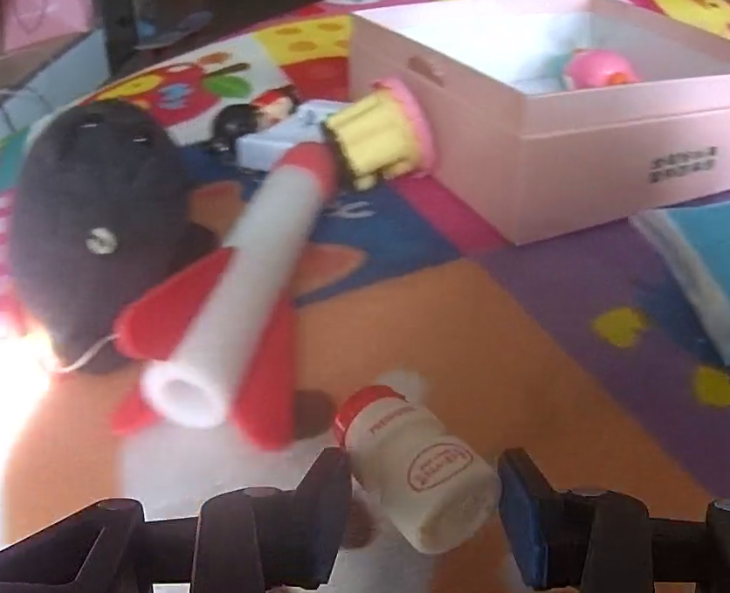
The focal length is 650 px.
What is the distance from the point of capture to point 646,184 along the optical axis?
283 mm

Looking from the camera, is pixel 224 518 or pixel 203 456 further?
pixel 203 456

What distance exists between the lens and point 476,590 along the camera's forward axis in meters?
0.153

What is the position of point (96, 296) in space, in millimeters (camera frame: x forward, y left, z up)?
(214, 93, 0)

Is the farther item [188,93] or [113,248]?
[188,93]

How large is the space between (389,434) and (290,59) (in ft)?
1.371

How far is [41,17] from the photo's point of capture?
1.912m

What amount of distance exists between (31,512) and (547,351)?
0.182 m

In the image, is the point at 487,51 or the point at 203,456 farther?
the point at 487,51

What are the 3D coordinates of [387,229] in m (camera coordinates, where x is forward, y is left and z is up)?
(0.297, -0.010, 0.031)

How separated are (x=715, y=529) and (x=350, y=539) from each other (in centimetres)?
10.9

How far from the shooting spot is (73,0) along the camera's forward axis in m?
1.965

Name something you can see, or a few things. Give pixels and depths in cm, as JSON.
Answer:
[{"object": "red cap", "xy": [369, 405], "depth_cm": 14.9}, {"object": "black plush toy", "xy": [104, 217], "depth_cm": 20.8}]

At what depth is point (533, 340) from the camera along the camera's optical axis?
22.9 centimetres

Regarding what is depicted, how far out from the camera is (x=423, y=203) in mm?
312

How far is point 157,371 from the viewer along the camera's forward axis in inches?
7.50

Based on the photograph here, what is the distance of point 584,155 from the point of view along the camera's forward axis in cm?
25.9

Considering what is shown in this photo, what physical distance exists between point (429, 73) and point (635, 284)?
5.50 inches
